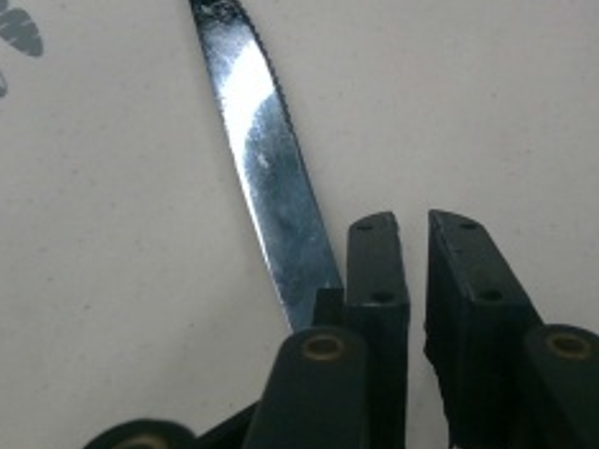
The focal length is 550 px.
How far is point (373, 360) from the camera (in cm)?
7.5
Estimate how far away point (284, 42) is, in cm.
13.7
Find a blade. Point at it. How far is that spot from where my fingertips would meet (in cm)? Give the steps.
Where the fingertips would meet: at (417, 251), depth: about 11.2 cm
Blade: at (271, 169), depth: about 12.4 cm
Forward = object depth - fingertip depth = 12.4 - 11.2 = 1.2 cm
Right of the fingertips: about -3.2 cm
Down from the fingertips: about -1.8 cm
Straight-line distance = sqrt(forward^2 + right^2 + down^2) = sqrt(1.2^2 + (-3.2)^2 + (-1.8)^2) = 3.9 cm
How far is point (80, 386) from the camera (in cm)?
10.7
